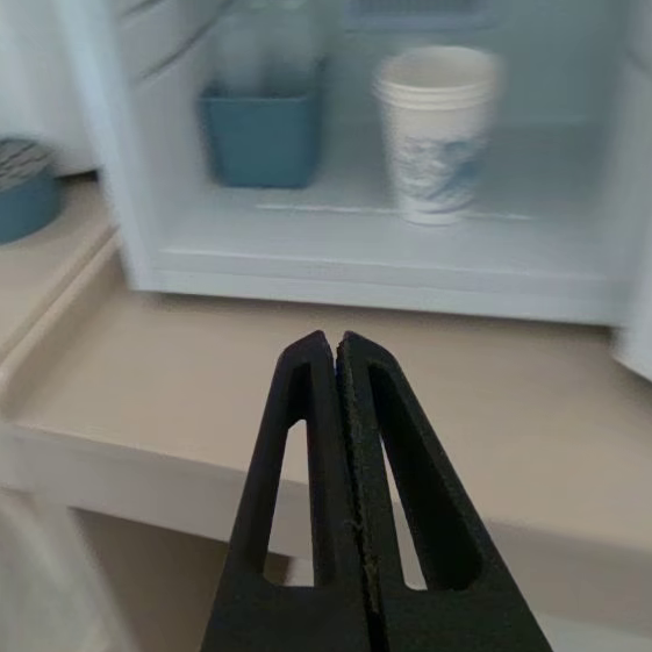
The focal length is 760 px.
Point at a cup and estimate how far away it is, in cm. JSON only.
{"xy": [437, 86], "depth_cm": 48.2}
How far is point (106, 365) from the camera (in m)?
0.545
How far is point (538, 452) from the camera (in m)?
0.447
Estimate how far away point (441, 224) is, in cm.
52.3
